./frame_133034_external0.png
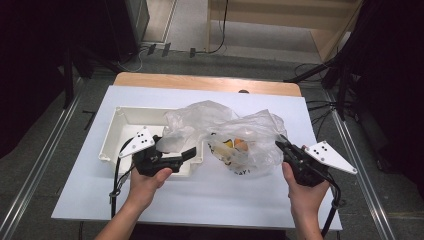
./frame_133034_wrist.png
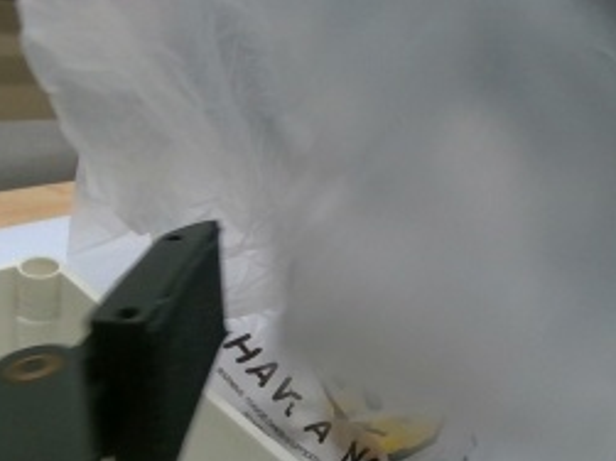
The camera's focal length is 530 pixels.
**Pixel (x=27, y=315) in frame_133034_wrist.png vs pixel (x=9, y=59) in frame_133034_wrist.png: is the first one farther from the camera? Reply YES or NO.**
NO

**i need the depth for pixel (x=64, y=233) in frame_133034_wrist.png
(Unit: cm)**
42.7

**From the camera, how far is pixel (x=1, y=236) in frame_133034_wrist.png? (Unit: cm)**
40.5

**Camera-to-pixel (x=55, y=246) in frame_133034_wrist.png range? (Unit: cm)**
41.0

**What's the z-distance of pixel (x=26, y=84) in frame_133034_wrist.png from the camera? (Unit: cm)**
154.4

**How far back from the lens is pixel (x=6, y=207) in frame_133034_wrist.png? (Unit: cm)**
48.1

